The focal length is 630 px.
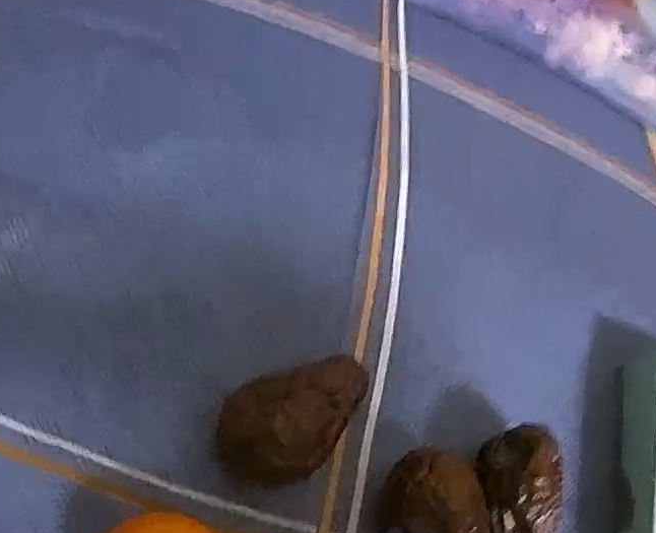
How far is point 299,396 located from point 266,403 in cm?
1.1

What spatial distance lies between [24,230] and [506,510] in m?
0.190

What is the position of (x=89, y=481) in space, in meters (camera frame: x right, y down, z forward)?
(-0.070, 0.064, 0.168)

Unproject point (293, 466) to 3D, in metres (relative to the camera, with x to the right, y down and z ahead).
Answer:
(-0.009, 0.058, 0.174)

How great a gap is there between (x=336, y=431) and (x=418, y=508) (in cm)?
3.5

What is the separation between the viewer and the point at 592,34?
0.351 metres

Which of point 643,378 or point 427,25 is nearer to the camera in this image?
point 643,378

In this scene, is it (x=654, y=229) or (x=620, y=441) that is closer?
(x=620, y=441)

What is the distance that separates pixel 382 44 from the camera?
0.312 m

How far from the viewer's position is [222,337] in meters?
0.206

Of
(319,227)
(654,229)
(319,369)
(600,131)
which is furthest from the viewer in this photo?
(600,131)

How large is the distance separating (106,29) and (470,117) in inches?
7.07

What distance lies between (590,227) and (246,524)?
228 millimetres

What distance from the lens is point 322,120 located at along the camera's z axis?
0.267 m

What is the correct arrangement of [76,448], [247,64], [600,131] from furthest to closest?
1. [600,131]
2. [247,64]
3. [76,448]

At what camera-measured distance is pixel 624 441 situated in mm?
248

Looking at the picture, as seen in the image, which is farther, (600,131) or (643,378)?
(600,131)

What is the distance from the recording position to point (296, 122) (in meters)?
0.261

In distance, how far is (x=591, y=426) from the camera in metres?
0.251

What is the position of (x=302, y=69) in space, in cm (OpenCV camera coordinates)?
(-0.8, -9.1, 27.9)

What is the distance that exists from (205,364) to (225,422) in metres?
0.029

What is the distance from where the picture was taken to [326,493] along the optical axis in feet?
0.641

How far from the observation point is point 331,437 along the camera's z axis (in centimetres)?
18.4
